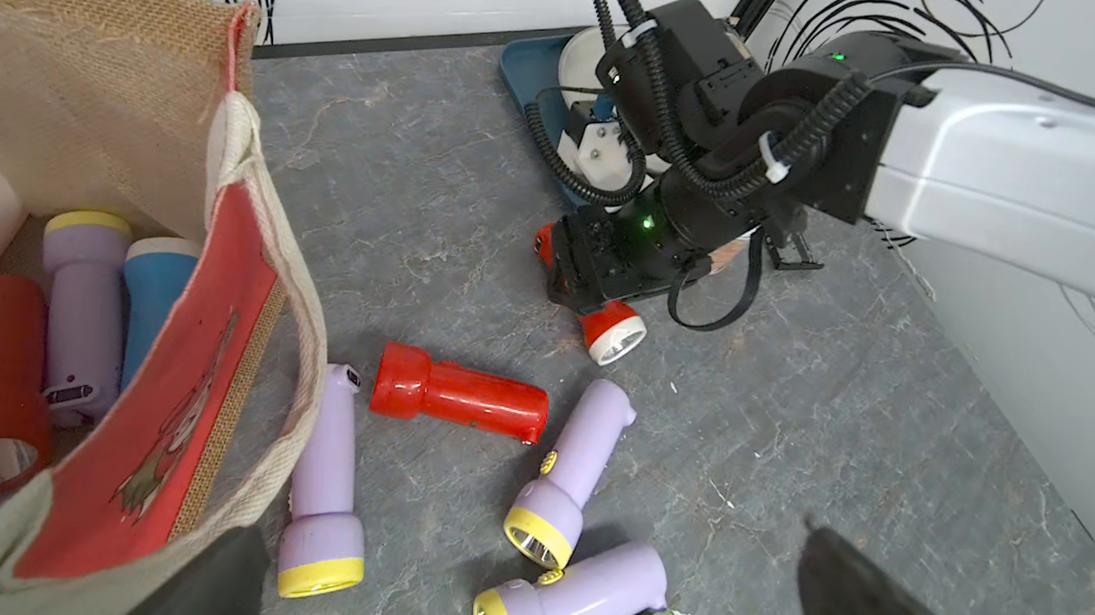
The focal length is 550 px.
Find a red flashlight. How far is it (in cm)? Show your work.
Location: (418, 386)
Edges: (378, 375), (547, 418)
Size in the image = √((547 - 378)² + (418 - 375)²) = 174 px
Real size ≈ 11.8 cm
Depth = focal length · real size / size in the image = 550 · 11.8 / 174 = 37.3 cm
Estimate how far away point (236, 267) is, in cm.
23.3
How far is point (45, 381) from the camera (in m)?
0.313
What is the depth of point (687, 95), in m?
0.297
